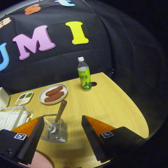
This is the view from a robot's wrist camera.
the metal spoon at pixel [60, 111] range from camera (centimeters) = 17
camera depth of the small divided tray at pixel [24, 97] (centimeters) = 45
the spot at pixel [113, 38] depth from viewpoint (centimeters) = 61
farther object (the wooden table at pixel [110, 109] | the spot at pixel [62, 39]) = spot at pixel [62, 39]
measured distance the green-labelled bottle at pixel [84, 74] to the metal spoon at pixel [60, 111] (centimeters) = 26
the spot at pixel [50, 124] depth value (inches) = 9
